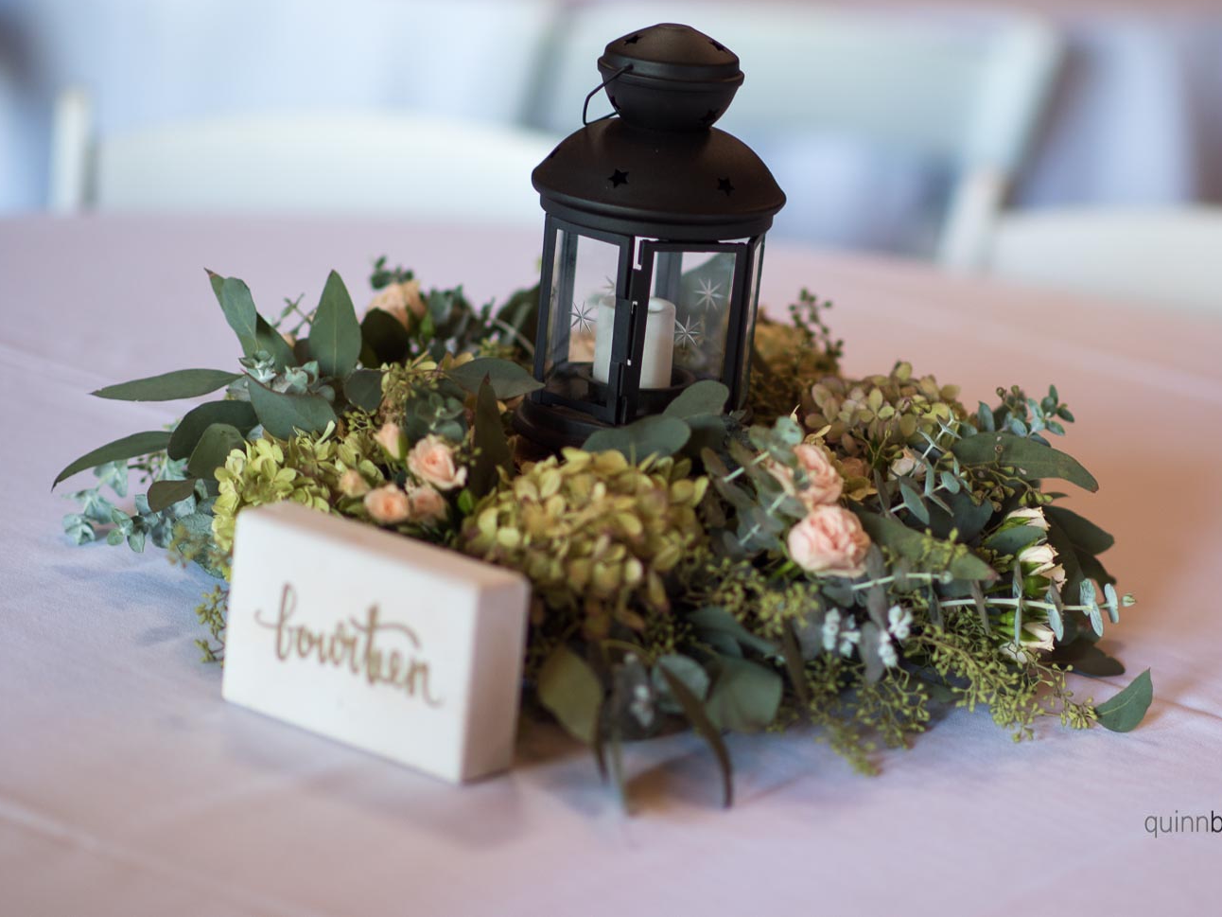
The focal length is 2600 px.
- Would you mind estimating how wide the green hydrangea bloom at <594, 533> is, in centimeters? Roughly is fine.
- Probably around 11 centimeters.
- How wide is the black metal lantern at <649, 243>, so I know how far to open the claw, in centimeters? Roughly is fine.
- It's about 11 centimeters across.
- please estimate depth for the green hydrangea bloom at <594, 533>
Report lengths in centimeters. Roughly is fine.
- Around 121 centimeters.
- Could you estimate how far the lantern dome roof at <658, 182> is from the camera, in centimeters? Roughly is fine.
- Somewhere near 126 centimeters.
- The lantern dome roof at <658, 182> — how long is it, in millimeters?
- I make the lantern dome roof at <658, 182> about 123 millimeters.
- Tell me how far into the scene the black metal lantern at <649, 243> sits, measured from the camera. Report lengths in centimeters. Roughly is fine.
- Approximately 127 centimeters.
